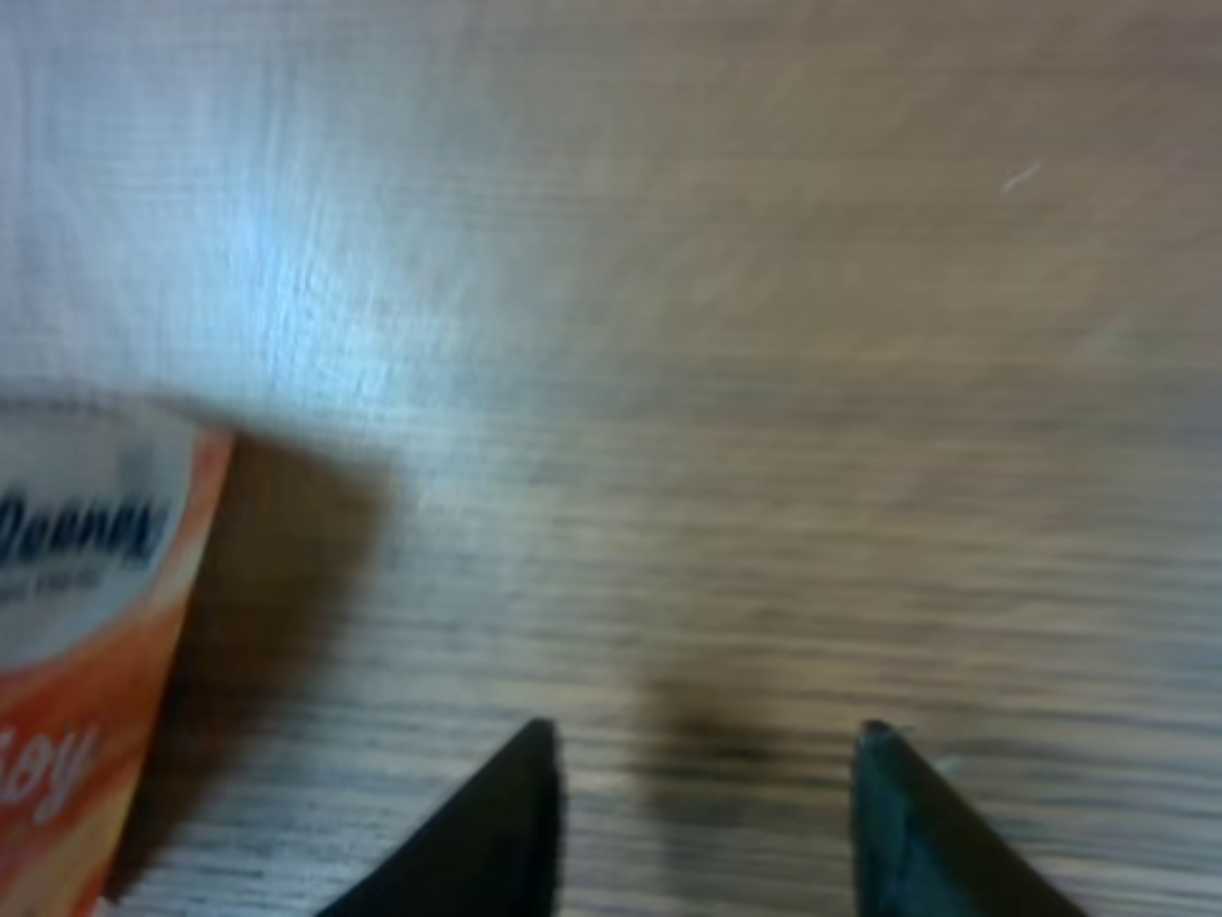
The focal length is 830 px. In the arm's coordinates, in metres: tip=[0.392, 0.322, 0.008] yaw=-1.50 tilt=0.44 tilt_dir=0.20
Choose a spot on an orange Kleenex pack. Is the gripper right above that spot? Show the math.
Orange Kleenex pack: pixel (57, 487)
Going straight down, the gripper lands at: (714, 717)
Offset right in the image ≈ -0.068 m
Offset up in the image ≈ 0.031 m
Image right, in the arm's axes = (cos(yaw), sin(yaw)) = (cos(-1.50), sin(-1.50)) = (0.071, -0.997)
Image up, in the arm's axes = (-sin(yaw), cos(yaw)) = (0.997, 0.071)
Move = offset right × image right + offset up × image up = -0.068 × (0.071, -0.997) + 0.031 × (0.997, 0.071) = (0.026, 0.070) m
New position = tip + move = (0.392, 0.322) + (0.026, 0.070) = (0.418, 0.392) m
Length of the move = √(0.026² + 0.070²) = 0.075 m
Lined up (within 0.02 m)? 0.075 ≥ 0.02, so no
